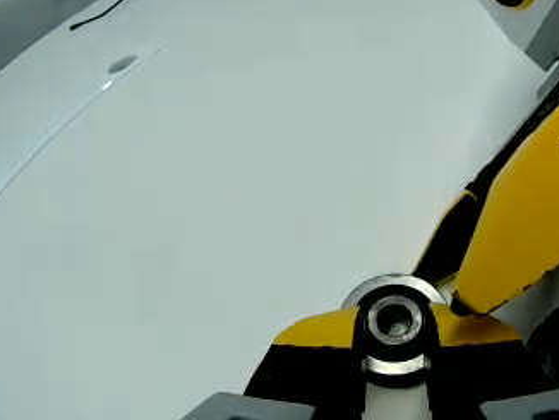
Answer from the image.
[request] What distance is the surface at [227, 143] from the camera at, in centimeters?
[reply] Around 24.1 centimeters.
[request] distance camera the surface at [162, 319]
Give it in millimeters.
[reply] The surface at [162, 319] sits about 171 millimeters away.
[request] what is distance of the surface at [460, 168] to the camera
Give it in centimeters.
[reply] Estimated at 17.8 centimeters.
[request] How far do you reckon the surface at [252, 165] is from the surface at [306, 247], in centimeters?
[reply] Around 7.0 centimeters.
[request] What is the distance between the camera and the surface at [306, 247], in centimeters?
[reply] The camera is 17.6 centimeters from the surface at [306, 247].
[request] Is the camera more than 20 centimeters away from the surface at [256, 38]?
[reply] Yep.
